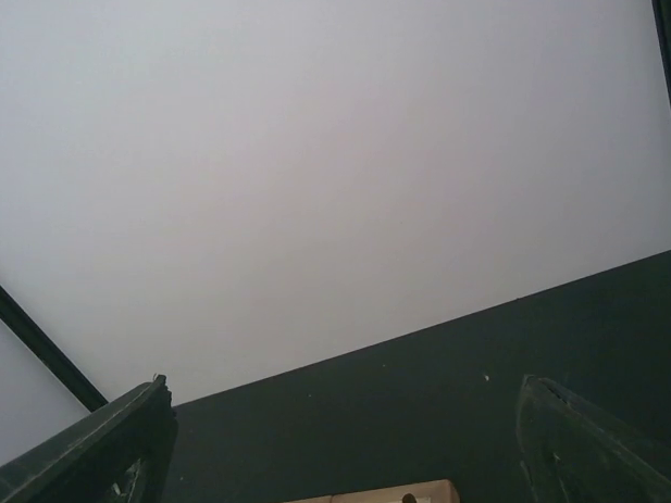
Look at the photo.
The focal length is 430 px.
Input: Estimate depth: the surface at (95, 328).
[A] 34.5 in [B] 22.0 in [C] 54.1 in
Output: A
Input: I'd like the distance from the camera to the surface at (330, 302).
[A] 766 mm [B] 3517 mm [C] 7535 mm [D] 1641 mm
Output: A
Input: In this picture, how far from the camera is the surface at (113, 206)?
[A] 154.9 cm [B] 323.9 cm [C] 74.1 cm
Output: C
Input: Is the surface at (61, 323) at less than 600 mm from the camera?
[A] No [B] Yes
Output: A
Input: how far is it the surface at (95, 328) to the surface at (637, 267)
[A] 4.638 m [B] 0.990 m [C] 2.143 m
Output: B
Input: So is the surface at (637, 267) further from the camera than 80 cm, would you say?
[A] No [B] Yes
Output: A
